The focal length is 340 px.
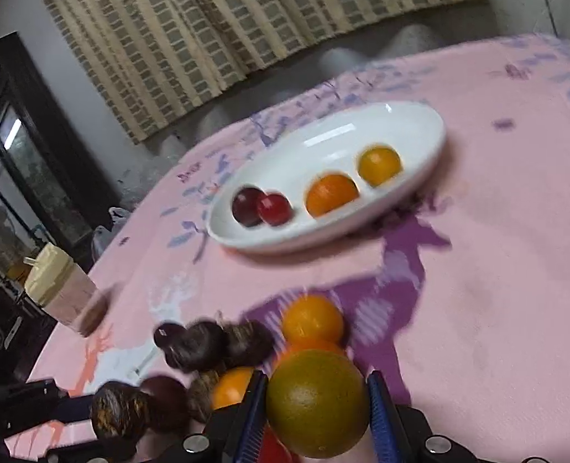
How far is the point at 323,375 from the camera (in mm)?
99

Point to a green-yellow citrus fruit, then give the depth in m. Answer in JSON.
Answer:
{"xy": [318, 403], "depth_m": 0.093}

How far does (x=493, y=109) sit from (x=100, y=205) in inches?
68.29

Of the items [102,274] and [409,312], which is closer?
[409,312]

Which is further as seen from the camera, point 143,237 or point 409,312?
point 143,237

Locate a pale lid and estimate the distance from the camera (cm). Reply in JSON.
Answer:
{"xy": [57, 286], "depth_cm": 36.7}

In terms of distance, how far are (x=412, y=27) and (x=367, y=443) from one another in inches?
44.86

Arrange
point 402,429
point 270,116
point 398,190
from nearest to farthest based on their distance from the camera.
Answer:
point 402,429
point 398,190
point 270,116

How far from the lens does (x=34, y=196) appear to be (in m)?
1.588

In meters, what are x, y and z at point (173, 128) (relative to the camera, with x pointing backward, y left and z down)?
(-1.385, 0.485, -0.460)

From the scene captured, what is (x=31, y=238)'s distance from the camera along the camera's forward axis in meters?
1.867

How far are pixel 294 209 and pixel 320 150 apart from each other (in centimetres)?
12.3

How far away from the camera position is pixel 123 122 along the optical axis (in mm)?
1314

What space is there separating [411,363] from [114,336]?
0.331 meters

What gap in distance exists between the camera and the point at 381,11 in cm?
86.0

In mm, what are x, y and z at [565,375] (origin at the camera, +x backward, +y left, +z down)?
(-102, -124, 58)

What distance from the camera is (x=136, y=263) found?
473 mm

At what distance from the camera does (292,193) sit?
0.371 meters

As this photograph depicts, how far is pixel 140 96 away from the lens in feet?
3.853
